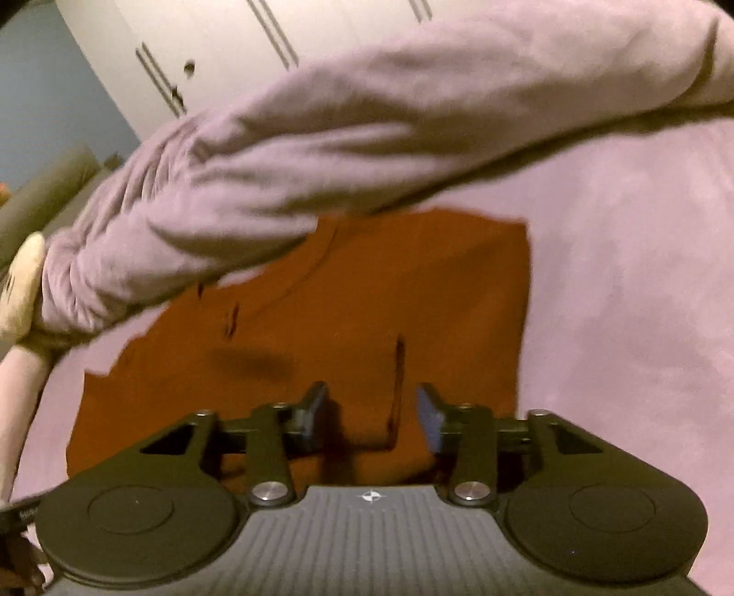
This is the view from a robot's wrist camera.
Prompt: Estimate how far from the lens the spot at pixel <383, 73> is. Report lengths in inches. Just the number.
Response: 9.8

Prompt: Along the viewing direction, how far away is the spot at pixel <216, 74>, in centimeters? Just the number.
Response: 160.7

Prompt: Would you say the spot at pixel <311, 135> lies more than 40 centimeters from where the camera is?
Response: no

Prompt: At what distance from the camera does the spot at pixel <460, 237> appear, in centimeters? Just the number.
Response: 22.4

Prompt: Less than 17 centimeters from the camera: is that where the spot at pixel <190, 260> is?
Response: no

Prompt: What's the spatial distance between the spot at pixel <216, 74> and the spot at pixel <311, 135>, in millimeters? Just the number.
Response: 2031

